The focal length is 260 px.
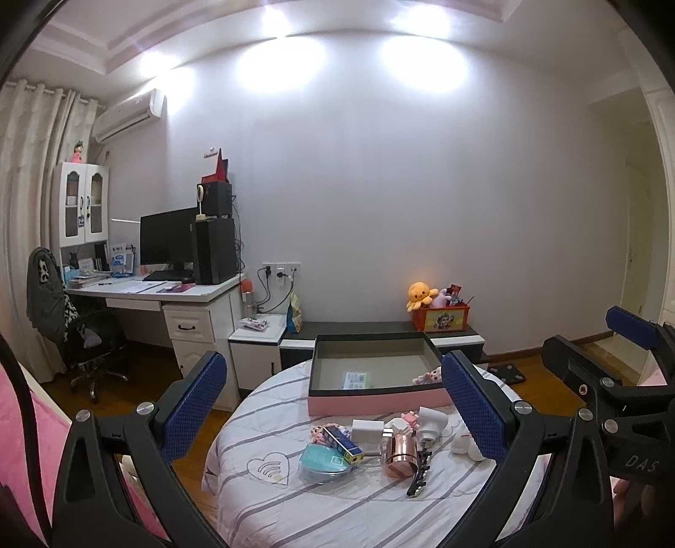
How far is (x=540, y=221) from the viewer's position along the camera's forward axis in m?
1.454

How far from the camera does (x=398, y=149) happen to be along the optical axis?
144.9cm

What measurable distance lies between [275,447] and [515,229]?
190.7 centimetres

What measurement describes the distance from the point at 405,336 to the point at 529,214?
5.351ft

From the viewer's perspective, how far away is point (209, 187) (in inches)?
50.41

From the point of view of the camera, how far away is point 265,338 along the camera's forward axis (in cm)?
134.5

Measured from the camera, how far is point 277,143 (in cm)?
148.0

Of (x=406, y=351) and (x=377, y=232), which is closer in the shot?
(x=406, y=351)

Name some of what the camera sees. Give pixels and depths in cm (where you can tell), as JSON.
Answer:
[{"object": "red toy bin", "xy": [444, 316], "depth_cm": 141.4}, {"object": "white desk", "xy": [160, 294], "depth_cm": 114.1}, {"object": "low bench", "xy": [365, 327]}, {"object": "black hair clip", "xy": [418, 474], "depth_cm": 25.9}, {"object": "round table", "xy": [338, 515]}, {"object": "pink box", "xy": [376, 402], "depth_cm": 40.7}]

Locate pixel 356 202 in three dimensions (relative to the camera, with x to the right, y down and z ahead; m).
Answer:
(0.151, -0.451, 1.526)

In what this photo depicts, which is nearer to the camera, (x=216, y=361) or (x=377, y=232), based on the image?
(x=216, y=361)

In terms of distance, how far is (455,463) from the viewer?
271mm

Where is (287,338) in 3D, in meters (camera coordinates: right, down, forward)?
(-0.244, 0.343, 1.429)

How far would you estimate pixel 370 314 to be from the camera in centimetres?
165.5

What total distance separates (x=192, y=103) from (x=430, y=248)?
203.5 centimetres

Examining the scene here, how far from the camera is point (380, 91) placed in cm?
137.8

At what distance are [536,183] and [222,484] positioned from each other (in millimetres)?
2280
